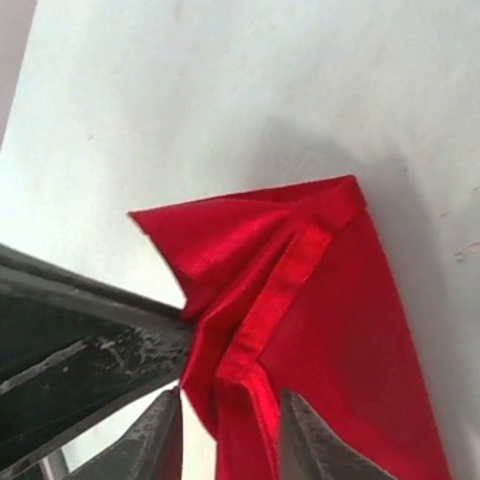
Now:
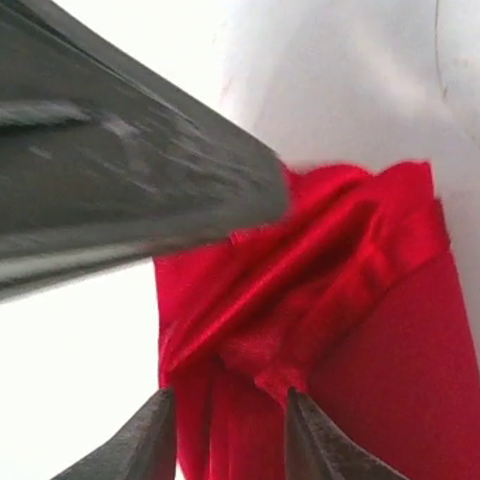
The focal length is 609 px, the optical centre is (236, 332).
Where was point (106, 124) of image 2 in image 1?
moved
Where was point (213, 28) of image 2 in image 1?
out of view
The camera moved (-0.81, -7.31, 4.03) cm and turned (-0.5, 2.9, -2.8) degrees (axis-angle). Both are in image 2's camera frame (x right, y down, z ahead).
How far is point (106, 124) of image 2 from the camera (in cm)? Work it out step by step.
In image 1: it moved, so can't triangulate
Depth ≈ 10.1 cm
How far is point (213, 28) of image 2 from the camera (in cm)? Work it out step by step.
In image 1: out of view, so can't triangulate
Depth ≈ 19.3 cm
